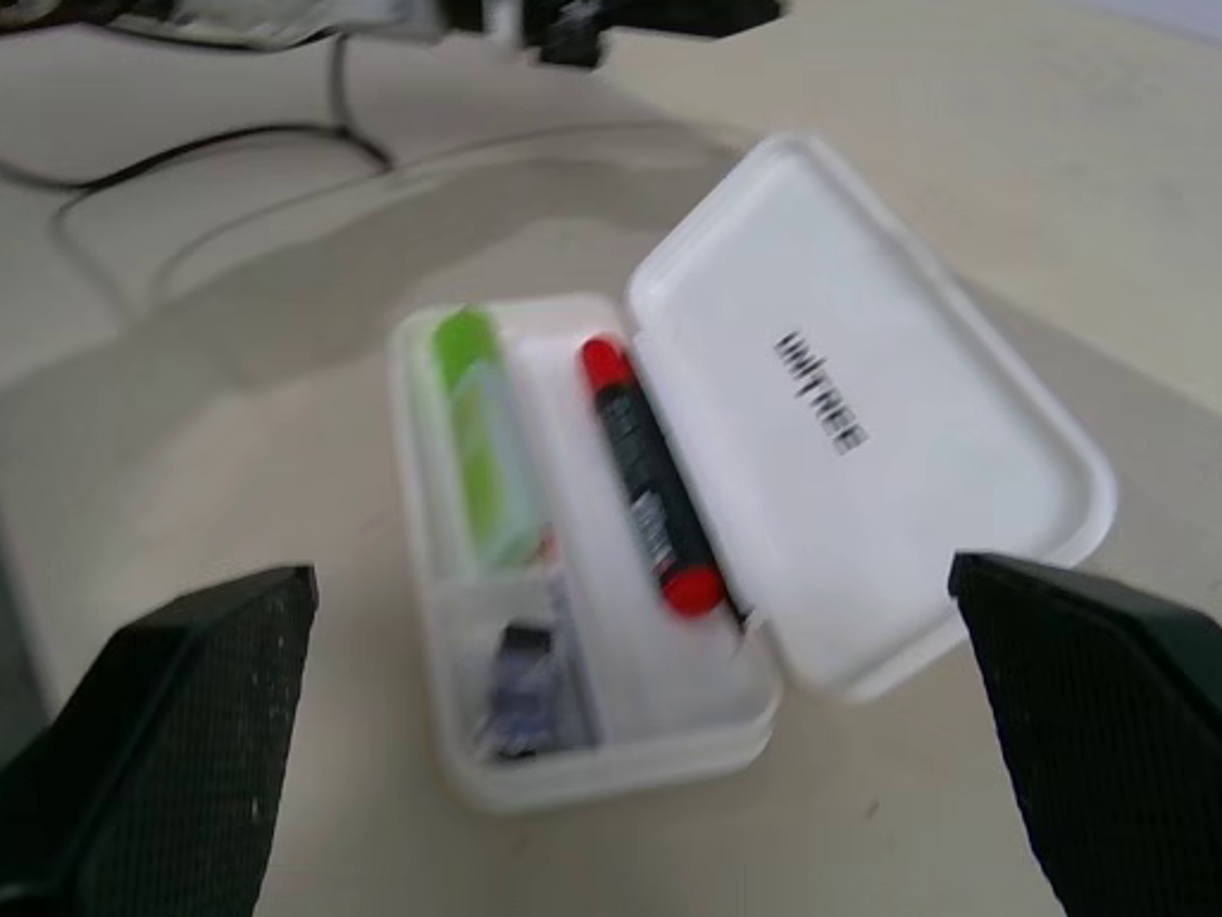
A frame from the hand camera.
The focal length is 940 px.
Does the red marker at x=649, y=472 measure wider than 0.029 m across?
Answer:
No
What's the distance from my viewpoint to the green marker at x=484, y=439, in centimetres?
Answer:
27.5 cm
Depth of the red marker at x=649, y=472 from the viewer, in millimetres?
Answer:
276 mm
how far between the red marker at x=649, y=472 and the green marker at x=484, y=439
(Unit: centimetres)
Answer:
4.9 cm
